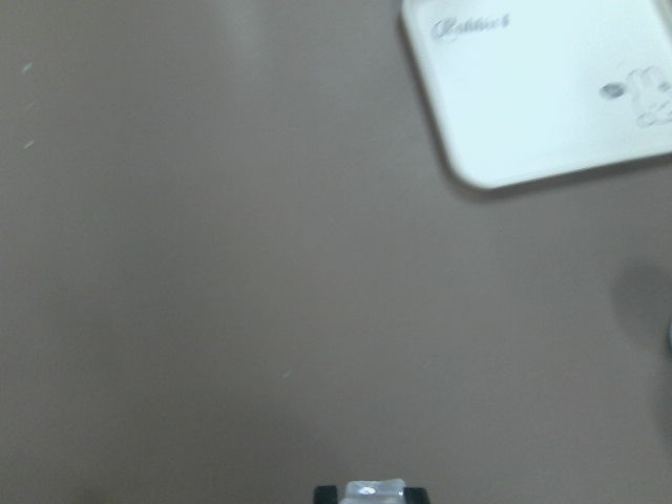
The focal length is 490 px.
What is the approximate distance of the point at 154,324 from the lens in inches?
14.31

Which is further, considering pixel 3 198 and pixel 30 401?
pixel 3 198

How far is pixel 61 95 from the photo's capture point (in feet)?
1.324

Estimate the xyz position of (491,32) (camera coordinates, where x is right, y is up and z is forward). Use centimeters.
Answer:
(15.7, 22.6, 49.4)

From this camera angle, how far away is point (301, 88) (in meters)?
0.441

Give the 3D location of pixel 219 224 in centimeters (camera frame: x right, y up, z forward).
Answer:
(-9.4, 2.5, 39.4)

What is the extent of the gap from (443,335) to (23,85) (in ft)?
1.317

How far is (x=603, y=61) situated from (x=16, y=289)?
58.0 cm

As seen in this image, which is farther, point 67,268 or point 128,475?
point 67,268

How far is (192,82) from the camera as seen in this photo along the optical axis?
426 mm

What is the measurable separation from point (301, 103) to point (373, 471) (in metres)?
0.311

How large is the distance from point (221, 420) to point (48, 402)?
0.388ft

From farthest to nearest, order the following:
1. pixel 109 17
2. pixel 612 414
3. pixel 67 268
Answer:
pixel 109 17
pixel 612 414
pixel 67 268

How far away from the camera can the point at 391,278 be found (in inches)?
15.89

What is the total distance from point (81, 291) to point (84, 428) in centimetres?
9.8

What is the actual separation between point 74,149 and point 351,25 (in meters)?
0.274

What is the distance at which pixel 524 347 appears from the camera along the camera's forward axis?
40.5cm

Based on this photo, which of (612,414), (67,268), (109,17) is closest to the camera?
(67,268)

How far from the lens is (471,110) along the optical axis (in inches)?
18.22

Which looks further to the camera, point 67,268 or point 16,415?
point 67,268

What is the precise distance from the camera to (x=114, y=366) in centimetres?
35.1

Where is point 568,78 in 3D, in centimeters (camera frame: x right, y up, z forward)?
(23.5, 17.9, 49.3)

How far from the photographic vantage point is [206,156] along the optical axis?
1.340ft
